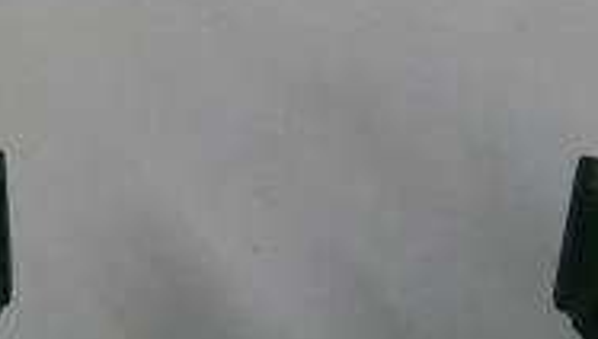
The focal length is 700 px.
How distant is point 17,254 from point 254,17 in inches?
3.25

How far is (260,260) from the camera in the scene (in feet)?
0.476

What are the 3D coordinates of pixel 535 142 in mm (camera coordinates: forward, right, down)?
(156, 50, -6)

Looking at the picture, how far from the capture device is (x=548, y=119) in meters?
0.159

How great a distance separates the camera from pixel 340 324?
0.451 ft

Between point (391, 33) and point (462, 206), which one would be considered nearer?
point (462, 206)

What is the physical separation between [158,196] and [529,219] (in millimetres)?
78

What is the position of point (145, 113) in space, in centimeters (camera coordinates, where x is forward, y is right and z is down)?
(16.5, -3.7, -1.4)

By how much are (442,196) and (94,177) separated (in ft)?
0.253

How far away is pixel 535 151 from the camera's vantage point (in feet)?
0.508

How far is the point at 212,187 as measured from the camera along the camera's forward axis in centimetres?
15.4

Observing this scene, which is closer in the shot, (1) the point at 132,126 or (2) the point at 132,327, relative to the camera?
(2) the point at 132,327

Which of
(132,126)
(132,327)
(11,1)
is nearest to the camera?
(132,327)

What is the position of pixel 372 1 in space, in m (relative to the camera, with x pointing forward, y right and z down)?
(0.179, 0.018, -0.043)

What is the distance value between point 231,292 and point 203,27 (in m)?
0.072

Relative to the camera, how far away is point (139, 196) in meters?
0.154

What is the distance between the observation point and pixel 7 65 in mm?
175

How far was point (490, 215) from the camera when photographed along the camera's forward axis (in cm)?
14.8

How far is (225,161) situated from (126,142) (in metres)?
0.025

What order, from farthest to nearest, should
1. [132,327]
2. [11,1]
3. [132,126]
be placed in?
[11,1] > [132,126] > [132,327]

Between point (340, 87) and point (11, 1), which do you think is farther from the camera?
point (11, 1)

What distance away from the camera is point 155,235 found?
0.149m

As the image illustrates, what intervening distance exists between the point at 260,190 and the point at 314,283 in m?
0.024
